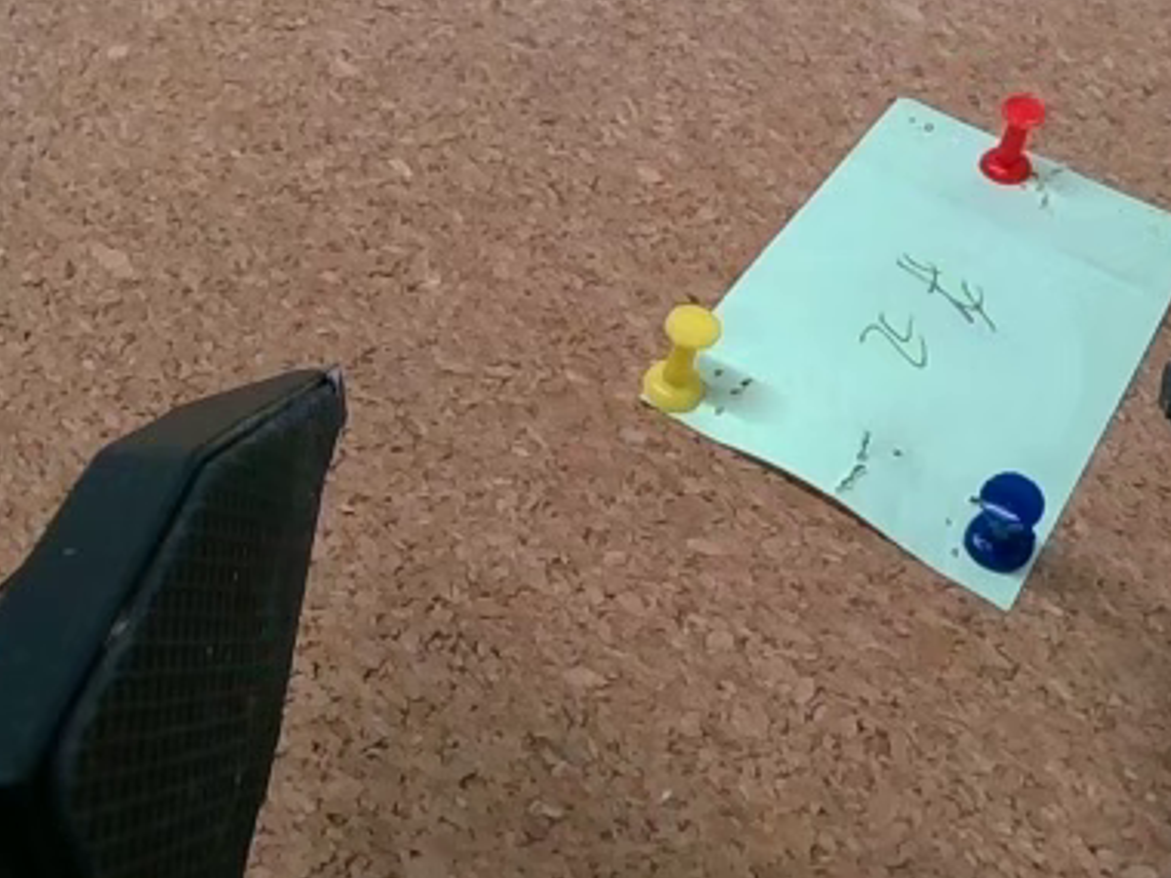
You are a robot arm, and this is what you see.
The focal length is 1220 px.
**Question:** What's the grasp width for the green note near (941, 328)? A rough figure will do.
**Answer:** about 5 cm

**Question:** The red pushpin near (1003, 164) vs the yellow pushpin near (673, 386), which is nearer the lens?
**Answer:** the yellow pushpin

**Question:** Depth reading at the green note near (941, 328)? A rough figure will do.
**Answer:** about 16 cm

